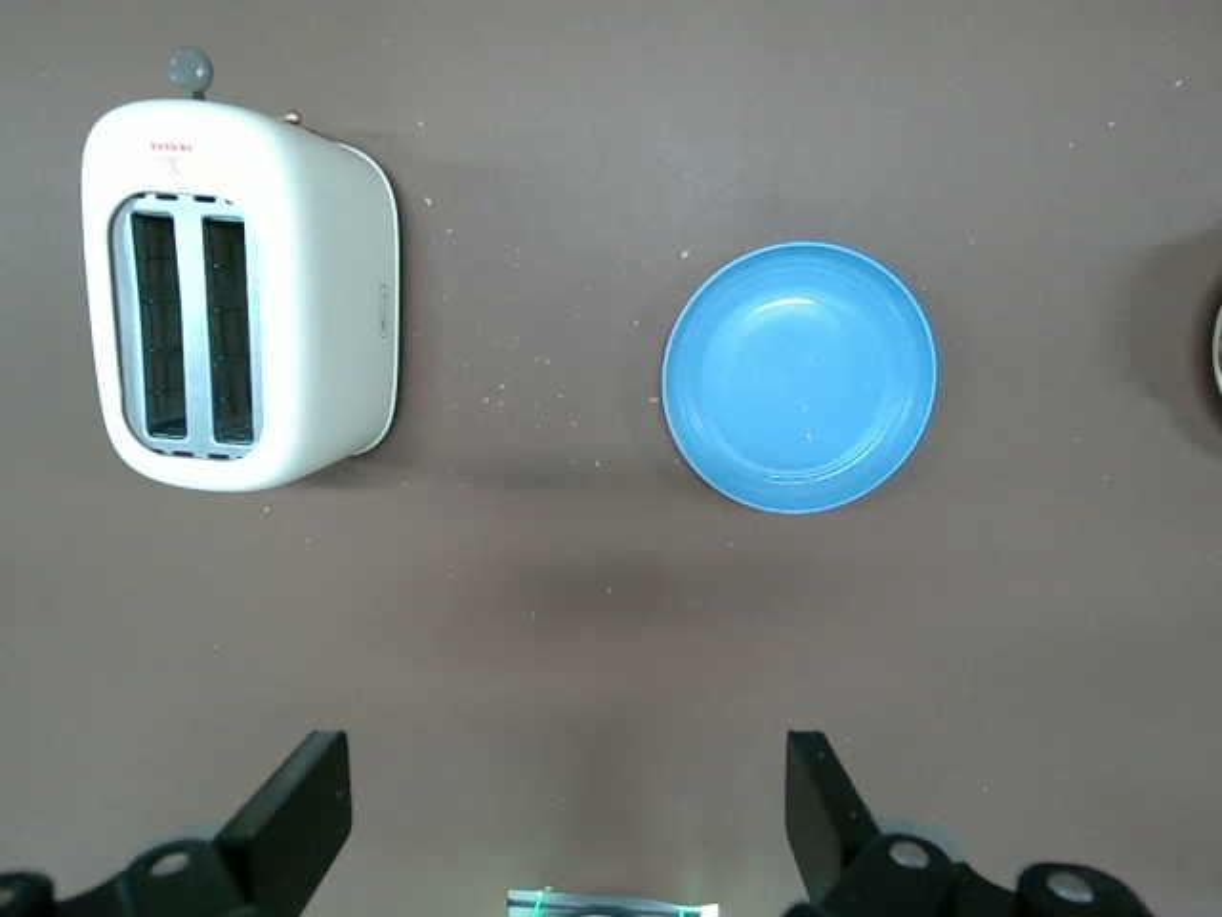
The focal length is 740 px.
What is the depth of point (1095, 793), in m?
0.62
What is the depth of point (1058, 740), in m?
0.61
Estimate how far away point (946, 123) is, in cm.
51.5
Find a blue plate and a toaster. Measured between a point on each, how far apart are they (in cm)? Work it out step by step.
Blue plate: pixel (799, 371), depth ~ 55.6 cm
Toaster: pixel (243, 230), depth ~ 44.0 cm
Difference in the image plane ~ 36.7 cm
Depth difference = 55.6 - 44.0 = 11.6 cm
Total distance = sqrt(difference in the image plane**2 + depth difference**2) = sqrt(36.7**2 + 11.6**2) = 38.5 cm
